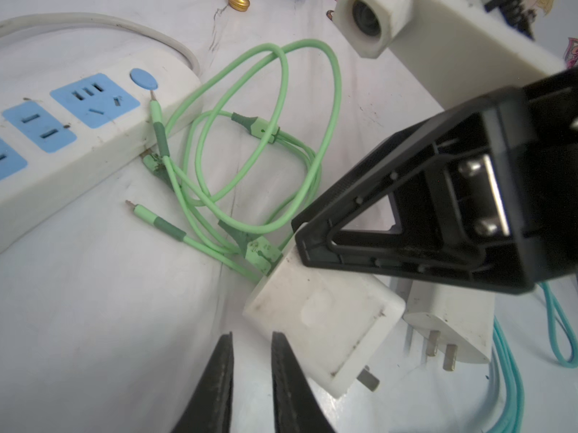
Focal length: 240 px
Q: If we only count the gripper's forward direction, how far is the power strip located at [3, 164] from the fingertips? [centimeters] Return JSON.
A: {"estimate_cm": 4}
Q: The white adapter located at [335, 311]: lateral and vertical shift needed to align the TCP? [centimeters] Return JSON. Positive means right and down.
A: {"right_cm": 3, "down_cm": 0}
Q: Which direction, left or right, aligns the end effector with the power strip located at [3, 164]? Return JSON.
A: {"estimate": "left"}
